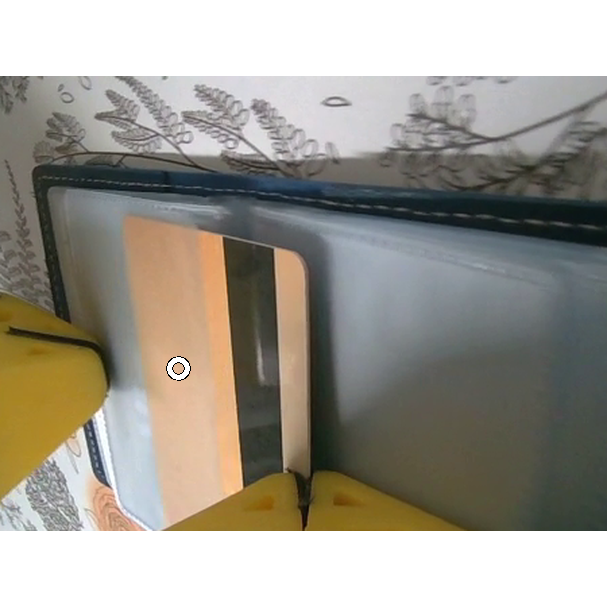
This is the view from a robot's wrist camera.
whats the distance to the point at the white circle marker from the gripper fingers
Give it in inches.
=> 1.5 inches in a straight line.
